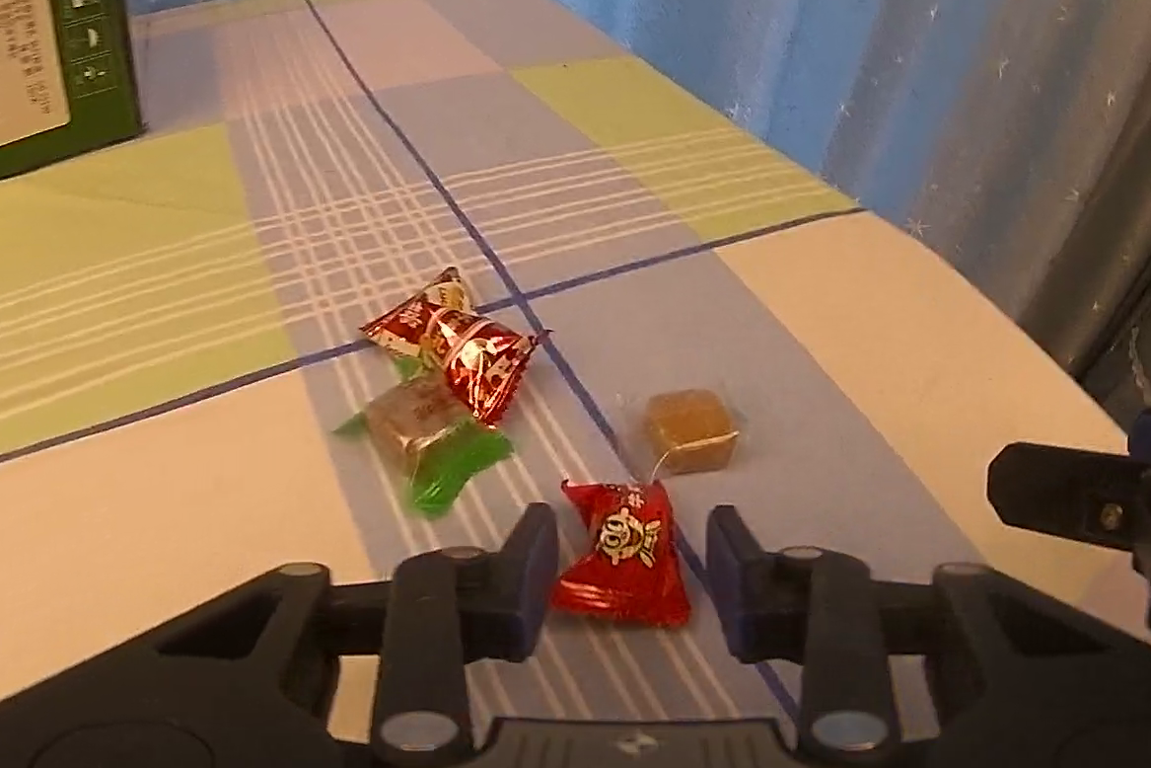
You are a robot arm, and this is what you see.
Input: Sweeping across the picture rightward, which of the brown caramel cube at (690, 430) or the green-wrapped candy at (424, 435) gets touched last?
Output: The brown caramel cube.
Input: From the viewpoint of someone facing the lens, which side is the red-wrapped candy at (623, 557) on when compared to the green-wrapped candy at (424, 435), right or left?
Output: Left.
